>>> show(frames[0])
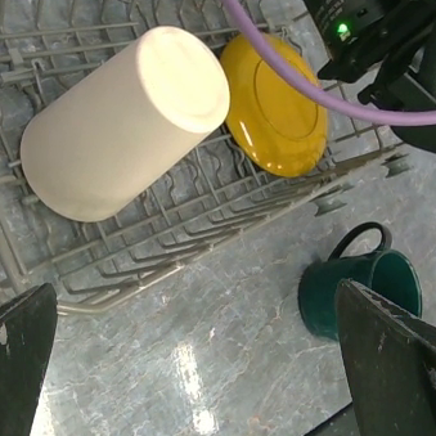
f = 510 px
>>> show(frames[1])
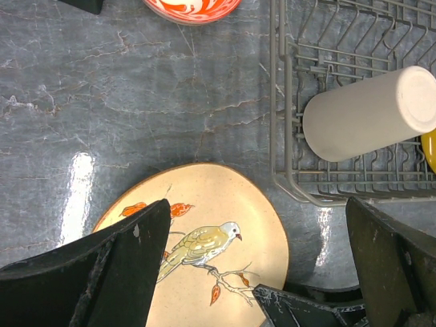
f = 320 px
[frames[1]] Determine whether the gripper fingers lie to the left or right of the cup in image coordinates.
Left
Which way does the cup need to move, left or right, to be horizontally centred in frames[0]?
Left
